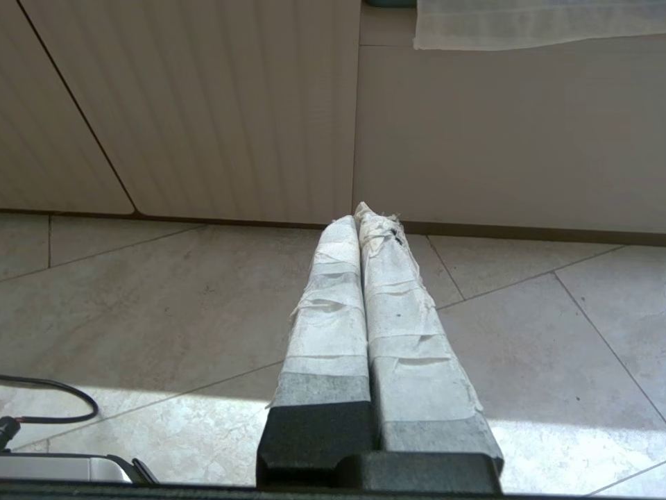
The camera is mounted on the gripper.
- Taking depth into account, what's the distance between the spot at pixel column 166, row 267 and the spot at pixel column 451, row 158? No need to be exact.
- 573 millimeters.
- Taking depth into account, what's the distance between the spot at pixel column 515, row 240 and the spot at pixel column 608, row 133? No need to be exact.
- 283 millimeters.
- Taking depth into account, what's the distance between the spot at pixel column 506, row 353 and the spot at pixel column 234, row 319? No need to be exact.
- 481 millimeters.
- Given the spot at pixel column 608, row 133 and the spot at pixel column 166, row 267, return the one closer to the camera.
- The spot at pixel column 608, row 133.
